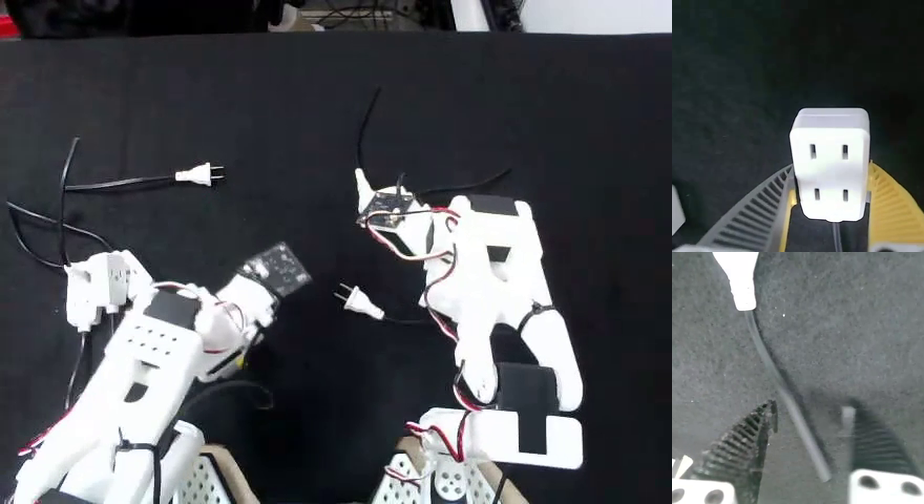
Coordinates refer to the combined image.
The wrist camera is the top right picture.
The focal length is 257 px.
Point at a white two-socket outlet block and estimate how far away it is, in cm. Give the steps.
Location: (830, 152)
Edge pixels: (793, 165), (868, 165)
Size in pixels = 868 - 793 = 75 px
Real size ≈ 3.2 cm
Distance = focal length * real size / size in pixels = 257 * 3.2 / 75 = 11.0 cm
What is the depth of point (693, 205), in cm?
16.6
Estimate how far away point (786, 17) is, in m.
0.126
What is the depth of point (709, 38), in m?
0.134
